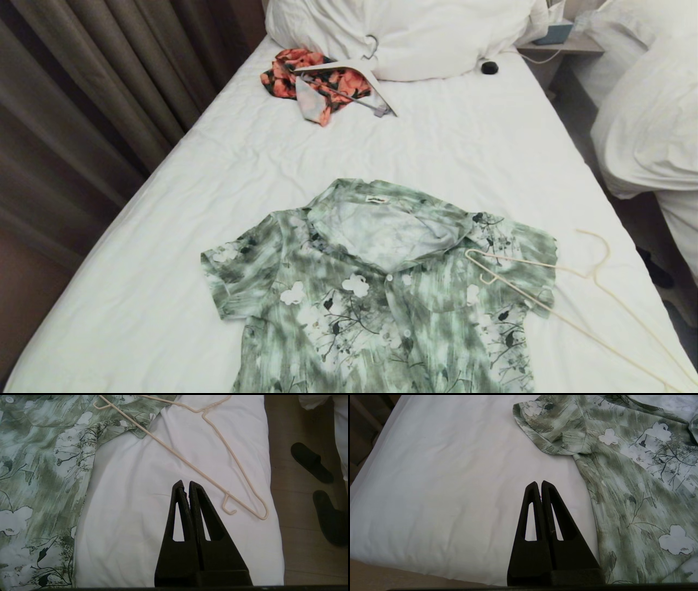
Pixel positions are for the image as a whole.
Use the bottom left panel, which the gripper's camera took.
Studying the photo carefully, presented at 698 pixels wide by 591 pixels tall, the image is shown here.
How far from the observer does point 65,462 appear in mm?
271

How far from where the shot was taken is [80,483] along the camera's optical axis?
0.818 feet

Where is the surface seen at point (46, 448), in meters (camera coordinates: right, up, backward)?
(-0.199, 0.071, -0.270)

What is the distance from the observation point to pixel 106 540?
240 mm

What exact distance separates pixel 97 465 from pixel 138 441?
80mm

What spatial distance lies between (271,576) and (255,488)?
0.128 metres

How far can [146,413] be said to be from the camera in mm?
316

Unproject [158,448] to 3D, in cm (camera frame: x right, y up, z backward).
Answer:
(-2.8, 7.7, -29.9)

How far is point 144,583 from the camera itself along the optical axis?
8.50 inches

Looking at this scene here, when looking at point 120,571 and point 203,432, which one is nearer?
point 120,571

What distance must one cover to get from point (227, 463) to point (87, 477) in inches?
8.72

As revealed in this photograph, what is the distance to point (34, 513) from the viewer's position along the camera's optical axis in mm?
249

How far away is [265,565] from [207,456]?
182 mm

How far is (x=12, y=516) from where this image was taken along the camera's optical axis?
244mm

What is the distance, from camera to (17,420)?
0.991 feet

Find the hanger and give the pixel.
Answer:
(219, 434)

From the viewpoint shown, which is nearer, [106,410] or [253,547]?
[253,547]
